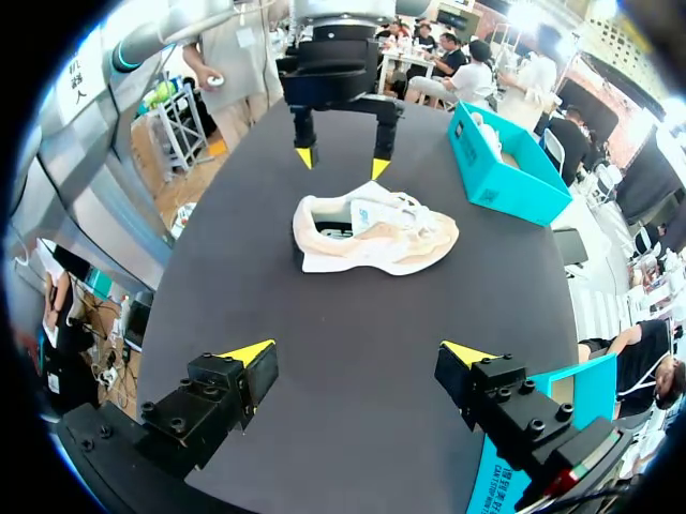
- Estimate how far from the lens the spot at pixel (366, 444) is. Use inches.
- 10.0 inches.
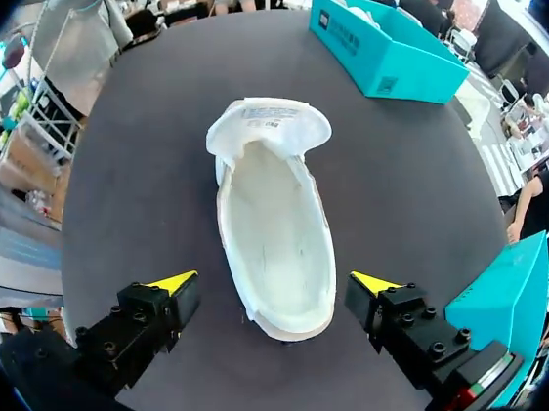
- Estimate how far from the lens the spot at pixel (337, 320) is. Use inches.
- 8.5 inches.
